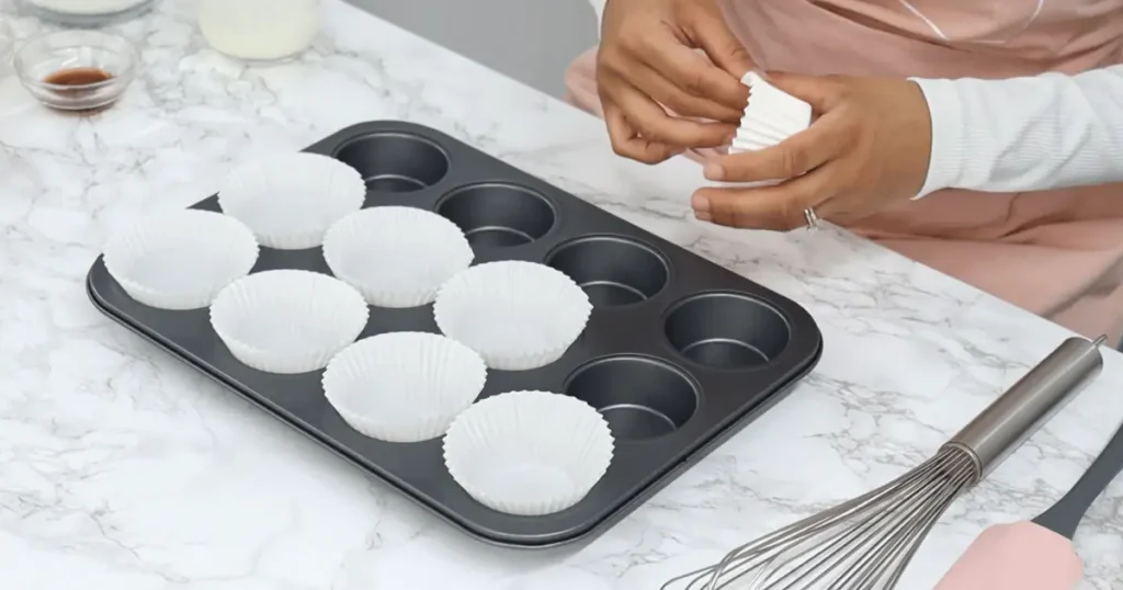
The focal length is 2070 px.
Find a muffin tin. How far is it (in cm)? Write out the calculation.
Pixel: (620, 363)
Edge pixels: (92, 268), (810, 369)
Size in pixels = sqrt((810 - 92)^2 + (369 - 268)^2) = 725 px
Physical size ≈ 38.4 cm
Distance = focal length * physical size / size in pixels = 2070 * 38.4 / 725 = 109.6 cm
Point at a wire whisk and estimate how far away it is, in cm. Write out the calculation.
Pixel: (847, 544)
Edge pixels: (665, 589), (977, 479)
Size in pixels = sqrt((977 - 665)^2 + (589 - 479)^2) = 331 px
Physical size ≈ 15.3 cm
Distance = focal length * physical size / size in pixels = 2070 * 15.3 / 331 = 95.7 cm
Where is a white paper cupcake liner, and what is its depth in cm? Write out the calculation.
Pixel: (528, 452)
Edge pixels: (445, 454), (613, 447)
Size in pixels = sqrt((613 - 445)^2 + (454 - 447)^2) = 168 px
Physical size ≈ 8.4 cm
Distance = focal length * physical size / size in pixels = 2070 * 8.4 / 168 = 103.5 cm
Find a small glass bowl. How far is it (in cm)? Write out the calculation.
Pixel: (77, 69)
Edge pixels: (15, 69), (136, 66)
Size in pixels = sqrt((136 - 15)^2 + (69 - 66)^2) = 121 px
Physical size ≈ 7.6 cm
Distance = focal length * physical size / size in pixels = 2070 * 7.6 / 121 = 130.0 cm
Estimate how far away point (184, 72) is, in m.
1.34
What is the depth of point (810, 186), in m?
1.13
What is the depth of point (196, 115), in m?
1.30
